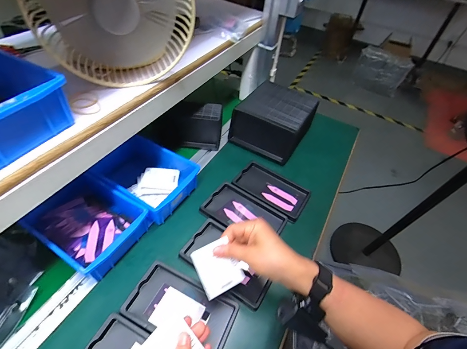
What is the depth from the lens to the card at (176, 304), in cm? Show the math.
Edges: (161, 297), (200, 320)
True size across the view ~ 7.0 cm
Size in pixels = sqrt((200 - 161)**2 + (320 - 297)**2) = 45 px
Focal length ~ 260 px
Depth = focal length * true size / size in pixels = 260 * 7.0 / 45 = 40.4 cm
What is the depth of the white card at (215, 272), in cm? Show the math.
Edges: (208, 243), (231, 288)
True size across the view ~ 7.3 cm
Size in pixels = sqrt((231 - 208)**2 + (288 - 243)**2) = 51 px
Depth = focal length * true size / size in pixels = 260 * 7.3 / 51 = 37.2 cm
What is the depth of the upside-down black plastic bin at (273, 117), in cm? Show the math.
Edges: (238, 104), (305, 134)
True size across the view ~ 19.5 cm
Size in pixels = sqrt((305 - 238)**2 + (134 - 104)**2) = 73 px
Depth = focal length * true size / size in pixels = 260 * 19.5 / 73 = 69.5 cm
